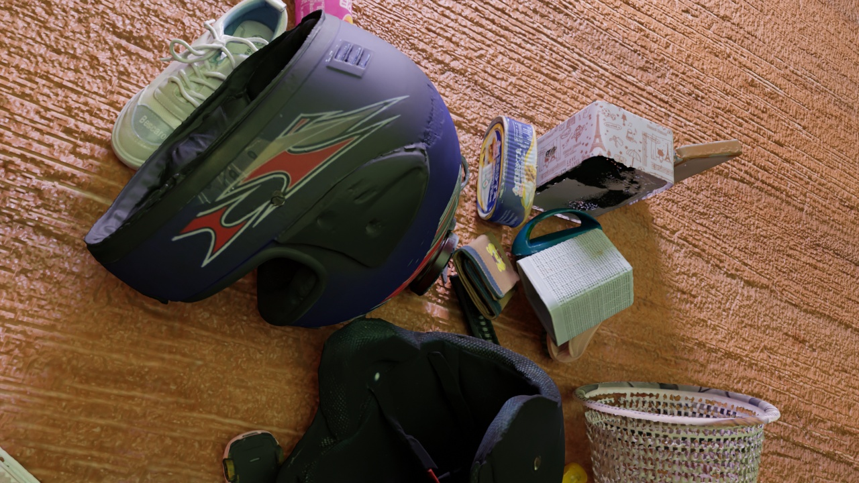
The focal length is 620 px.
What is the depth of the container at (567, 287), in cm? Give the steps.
Opposite edges: (532, 307), (622, 256)
Real size across the line of sight ≈ 12.6 cm
Apparent size = √((622 − 532)² + (307 − 256)²) = 103 px
Distance = focal length × real size ÷ apparent size = 620 × 12.6 ÷ 103 = 75.8 cm
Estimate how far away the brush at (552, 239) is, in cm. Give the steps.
Opposite edges: (511, 253), (598, 221)
Real size across the line of sight ≈ 12.3 cm
Apparent size = √((598 − 511)² + (253 − 221)²) = 93 px
Distance = focal length × real size ÷ apparent size = 620 × 12.3 ÷ 93 = 82.0 cm
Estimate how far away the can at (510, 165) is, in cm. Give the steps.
Opposite edges: (512, 118), (502, 225)
Real size across the line of sight ≈ 13.9 cm
Apparent size = √((512 − 502)² + (225 − 118)²) = 107 px
Distance = focal length × real size ÷ apparent size = 620 × 13.9 ÷ 107 = 80.5 cm
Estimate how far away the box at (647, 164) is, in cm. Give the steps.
Opposite edges: (536, 140), (740, 153)
Real size across the line of sight ≈ 27.6 cm
Apparent size = √((740 − 536)² + (153 − 140)²) = 204 px
Distance = focal length × real size ÷ apparent size = 620 × 27.6 ÷ 204 = 83.9 cm
